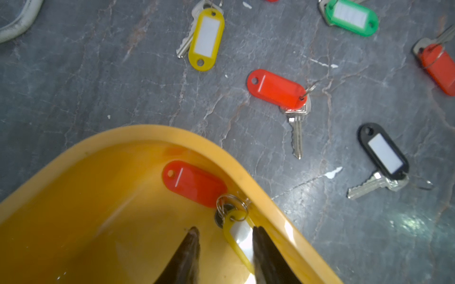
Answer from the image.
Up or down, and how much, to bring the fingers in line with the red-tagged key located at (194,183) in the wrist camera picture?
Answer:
up 1 cm
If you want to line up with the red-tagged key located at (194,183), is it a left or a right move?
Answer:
left
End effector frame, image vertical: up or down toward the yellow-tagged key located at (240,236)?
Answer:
down
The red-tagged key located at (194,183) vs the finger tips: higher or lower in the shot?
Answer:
higher
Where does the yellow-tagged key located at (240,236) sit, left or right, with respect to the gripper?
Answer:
right
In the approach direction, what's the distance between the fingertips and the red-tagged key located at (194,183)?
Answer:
3 cm
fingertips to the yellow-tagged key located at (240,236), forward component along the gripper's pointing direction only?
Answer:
1 cm
